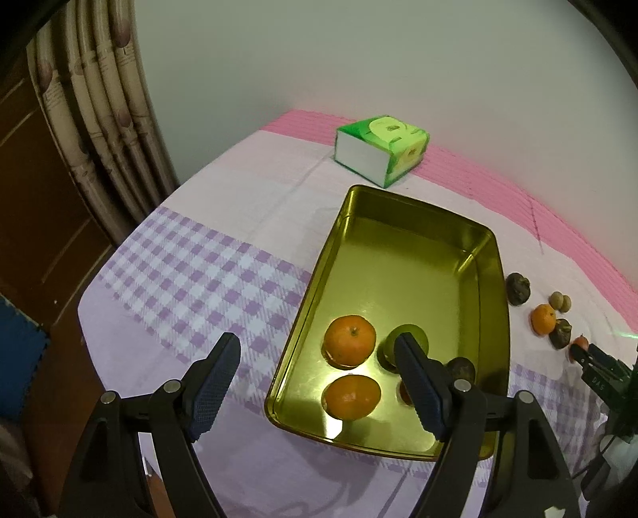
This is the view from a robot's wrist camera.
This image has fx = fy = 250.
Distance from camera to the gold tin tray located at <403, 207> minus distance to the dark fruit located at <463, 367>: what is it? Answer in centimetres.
8.3
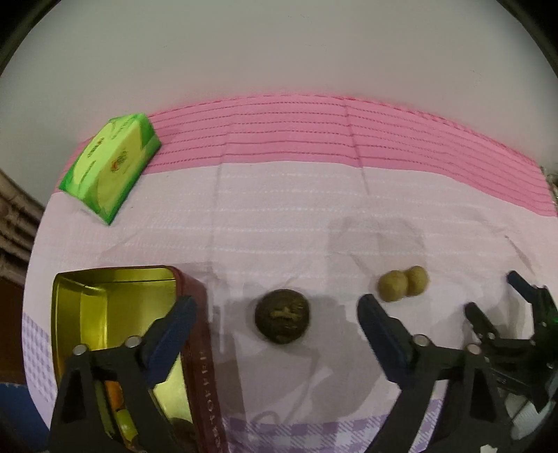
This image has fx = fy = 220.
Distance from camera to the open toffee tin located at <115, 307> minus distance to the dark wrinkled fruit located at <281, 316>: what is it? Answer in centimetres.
2.5
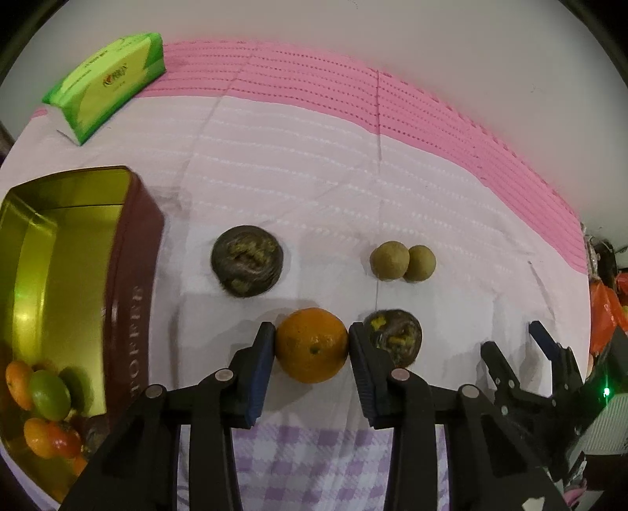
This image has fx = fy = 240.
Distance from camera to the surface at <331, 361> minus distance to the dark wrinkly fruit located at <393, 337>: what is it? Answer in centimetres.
-2.3
